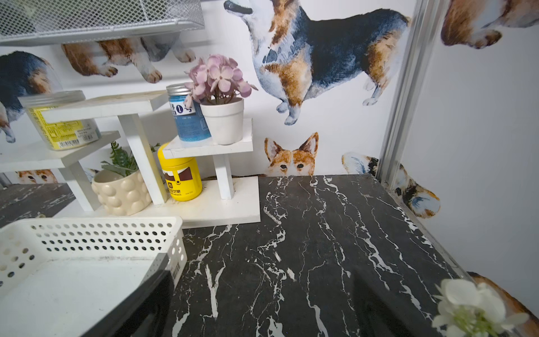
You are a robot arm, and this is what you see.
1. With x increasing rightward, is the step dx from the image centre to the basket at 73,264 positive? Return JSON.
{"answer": "no"}
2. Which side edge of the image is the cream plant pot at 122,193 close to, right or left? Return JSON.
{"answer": "left"}
